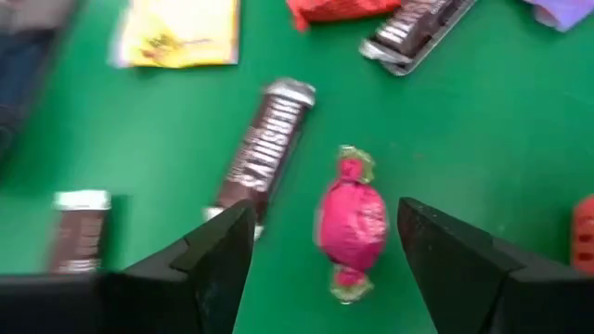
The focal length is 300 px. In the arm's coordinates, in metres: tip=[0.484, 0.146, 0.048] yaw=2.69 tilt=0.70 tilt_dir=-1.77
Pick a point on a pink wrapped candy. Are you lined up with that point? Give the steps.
Pink wrapped candy: at (351, 223)
Spot straight below the gripper: (331, 225)
Gap right in the picture ≈ 0.009 m
Gap up in the picture ≈ 0.001 m
Picture right, in the arm's axes = (cos(yaw), sin(yaw)) = (cos(2.69), sin(2.69)) = (-0.900, 0.436)
Picture up, in the arm's axes = (-sin(yaw), cos(yaw)) = (-0.436, -0.900)
Move = gap right × picture right + gap up × picture up = 0.009 × (-0.900, 0.436) + 0.001 × (-0.436, -0.900) = (-0.009, 0.003) m
New position = tip + move = (0.484, 0.146) + (-0.009, 0.003) = (0.475, 0.149) m
Length of the move = √((-0.009)² + 0.003²) = 0.009 m
Lined up (within 0.02 m)? 0.009 < 0.02, so yes
